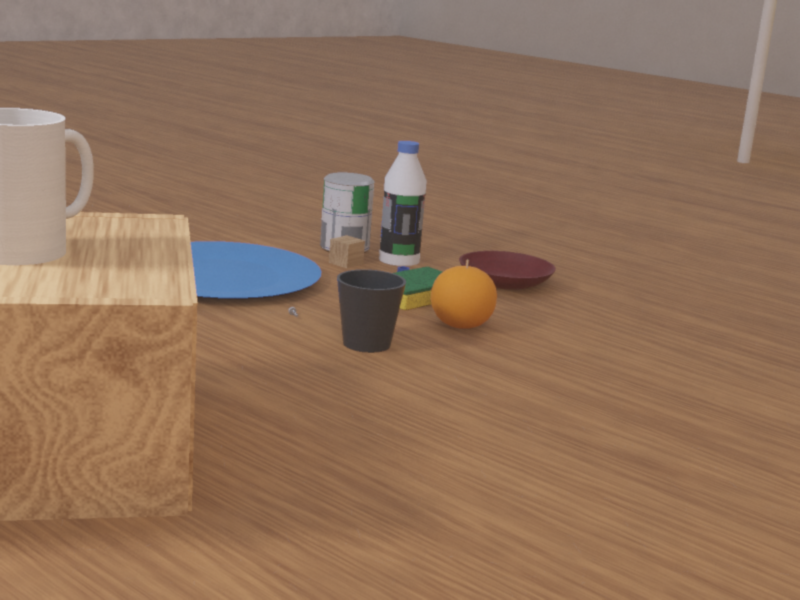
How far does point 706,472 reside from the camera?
1076mm

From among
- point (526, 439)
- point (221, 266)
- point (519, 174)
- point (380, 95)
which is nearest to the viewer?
point (526, 439)

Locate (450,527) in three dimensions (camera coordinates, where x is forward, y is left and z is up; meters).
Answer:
(0.937, -0.041, -0.185)

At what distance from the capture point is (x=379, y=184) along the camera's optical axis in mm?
2193

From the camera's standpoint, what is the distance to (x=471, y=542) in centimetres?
91.6

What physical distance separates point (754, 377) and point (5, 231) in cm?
84.7

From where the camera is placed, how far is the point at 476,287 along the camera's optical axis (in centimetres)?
138.0

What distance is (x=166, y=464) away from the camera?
90.4 cm

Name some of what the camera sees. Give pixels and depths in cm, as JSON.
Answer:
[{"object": "block", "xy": [346, 251], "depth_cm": 162.5}, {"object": "can", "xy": [347, 208], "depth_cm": 167.0}]

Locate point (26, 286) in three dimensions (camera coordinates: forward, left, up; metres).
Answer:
(0.882, 0.286, 0.010)

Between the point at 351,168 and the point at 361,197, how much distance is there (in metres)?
0.660

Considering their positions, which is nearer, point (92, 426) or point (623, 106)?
point (92, 426)

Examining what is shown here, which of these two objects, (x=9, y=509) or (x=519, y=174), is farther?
(x=519, y=174)

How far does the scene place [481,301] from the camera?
4.532 feet

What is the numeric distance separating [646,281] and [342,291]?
1.904 ft

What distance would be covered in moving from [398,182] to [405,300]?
0.238 meters

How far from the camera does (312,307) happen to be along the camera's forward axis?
1451mm

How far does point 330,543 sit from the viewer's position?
0.897 metres
